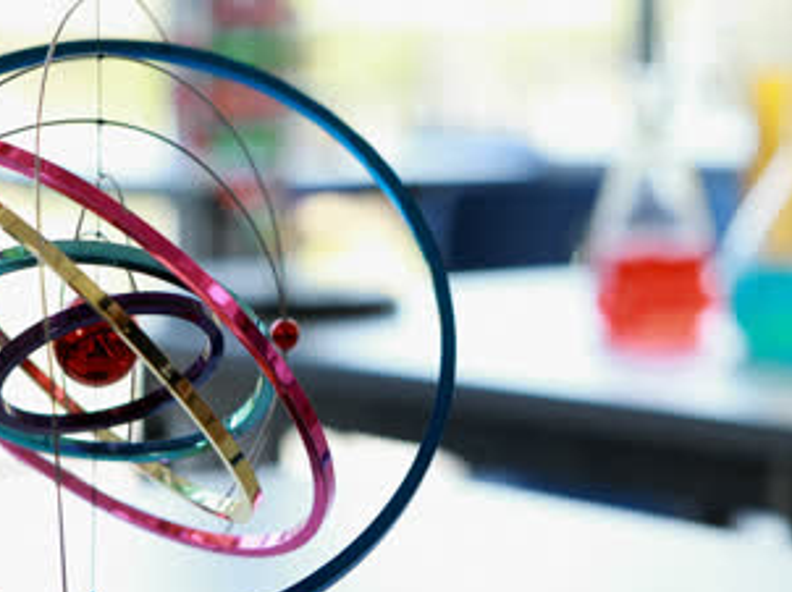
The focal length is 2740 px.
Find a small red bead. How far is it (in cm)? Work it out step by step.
Position in the image: (95, 354)
Endpoints: (53, 347), (132, 362)
Apparent size = sqrt((132 - 53)^2 + (362 - 347)^2) = 80 px
Actual size ≈ 2.4 cm
Distance = focal length * actual size / apparent size = 2740 * 2.4 / 80 = 82.2 cm
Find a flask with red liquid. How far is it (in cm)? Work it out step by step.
Position in the image: (651, 237)
Endpoints: (651, 69), (651, 349)
Apparent size = 349 - 69 = 280 px
Actual size ≈ 16.6 cm
Distance = focal length * actual size / apparent size = 2740 * 16.6 / 280 = 162.4 cm
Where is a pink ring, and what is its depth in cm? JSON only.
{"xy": [166, 258], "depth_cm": 78.0}
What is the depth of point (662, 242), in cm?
161.2
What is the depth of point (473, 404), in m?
1.528
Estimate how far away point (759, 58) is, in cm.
160.6
